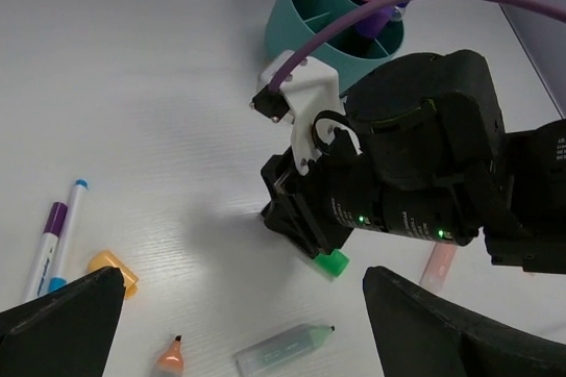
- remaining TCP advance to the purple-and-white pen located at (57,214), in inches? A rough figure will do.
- Around 6in to go.
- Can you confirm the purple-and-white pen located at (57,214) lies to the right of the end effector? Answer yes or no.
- No
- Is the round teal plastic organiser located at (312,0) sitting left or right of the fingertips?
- I'd say right.
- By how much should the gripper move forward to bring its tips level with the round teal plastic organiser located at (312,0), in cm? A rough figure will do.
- Around 41cm to go.
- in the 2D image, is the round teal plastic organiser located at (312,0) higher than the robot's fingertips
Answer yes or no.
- Yes.
